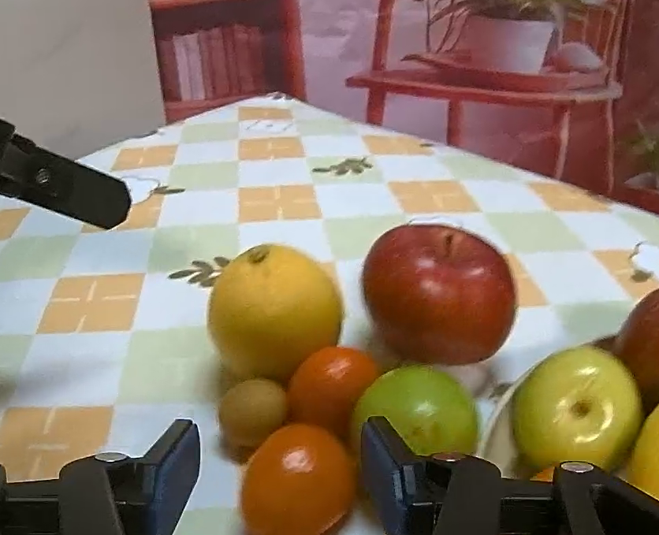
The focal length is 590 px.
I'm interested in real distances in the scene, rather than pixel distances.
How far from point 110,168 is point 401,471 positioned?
0.44 metres

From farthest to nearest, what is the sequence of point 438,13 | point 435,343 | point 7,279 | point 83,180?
point 438,13, point 7,279, point 435,343, point 83,180

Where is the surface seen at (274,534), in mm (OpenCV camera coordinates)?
(-16, 84, 172)

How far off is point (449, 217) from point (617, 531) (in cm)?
32.0

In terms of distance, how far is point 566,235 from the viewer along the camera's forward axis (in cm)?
36.9

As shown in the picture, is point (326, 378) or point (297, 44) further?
point (297, 44)

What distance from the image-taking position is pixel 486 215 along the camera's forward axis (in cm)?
39.0

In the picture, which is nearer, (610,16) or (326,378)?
(326,378)

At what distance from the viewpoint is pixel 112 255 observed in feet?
1.15

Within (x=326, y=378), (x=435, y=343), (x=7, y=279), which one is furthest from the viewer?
(x=7, y=279)

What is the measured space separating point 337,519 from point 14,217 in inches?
13.78

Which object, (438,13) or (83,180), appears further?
(438,13)

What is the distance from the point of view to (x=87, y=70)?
1.07 metres

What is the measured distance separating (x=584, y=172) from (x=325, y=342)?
0.86m

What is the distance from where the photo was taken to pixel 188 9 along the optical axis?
75.7 centimetres

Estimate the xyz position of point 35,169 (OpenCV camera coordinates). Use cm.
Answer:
(-9.3, -3.2, 16.9)

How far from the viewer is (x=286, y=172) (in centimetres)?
45.2

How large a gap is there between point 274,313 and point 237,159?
28.7 cm

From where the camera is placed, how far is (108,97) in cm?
110.4

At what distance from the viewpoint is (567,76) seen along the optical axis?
0.85 metres

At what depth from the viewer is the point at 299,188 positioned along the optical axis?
42.5 cm

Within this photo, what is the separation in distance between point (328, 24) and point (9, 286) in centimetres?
62.3

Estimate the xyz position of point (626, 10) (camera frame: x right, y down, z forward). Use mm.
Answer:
(481, -412, 792)
